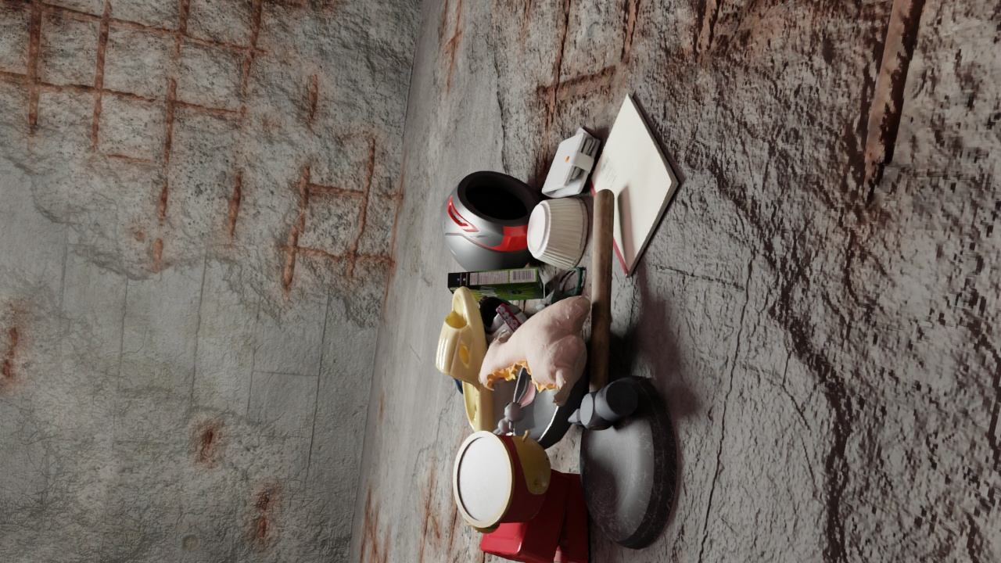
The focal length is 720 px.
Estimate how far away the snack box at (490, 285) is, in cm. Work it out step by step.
Edges: (448, 289), (543, 282)
Real size parallel to the image plane ~ 15.7 cm
Size in pixels = sqrt((543 - 448)**2 + (289 - 282)**2) = 95 px
Depth = focal length * real size / size in pixels = 720 * 15.7 / 95 = 119.0 cm
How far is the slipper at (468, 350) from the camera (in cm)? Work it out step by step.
Edges: (460, 286), (476, 431)
Real size parallel to the image plane ~ 23.7 cm
Size in pixels = sqrt((476 - 460)**2 + (431 - 286)**2) = 146 px
Depth = focal length * real size / size in pixels = 720 * 23.7 / 146 = 116.9 cm
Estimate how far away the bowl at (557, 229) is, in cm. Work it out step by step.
Edges: (558, 198), (559, 268)
Real size parallel to the image plane ~ 10.9 cm
Size in pixels = sqrt((559 - 558)**2 + (268 - 198)**2) = 70 px
Depth = focal length * real size / size in pixels = 720 * 10.9 / 70 = 112.1 cm
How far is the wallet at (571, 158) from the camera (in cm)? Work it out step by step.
Edges: (582, 127), (555, 198)
Real size parallel to the image plane ~ 11.5 cm
Size in pixels = sqrt((582 - 555)**2 + (198 - 127)**2) = 76 px
Depth = focal length * real size / size in pixels = 720 * 11.5 / 76 = 108.9 cm
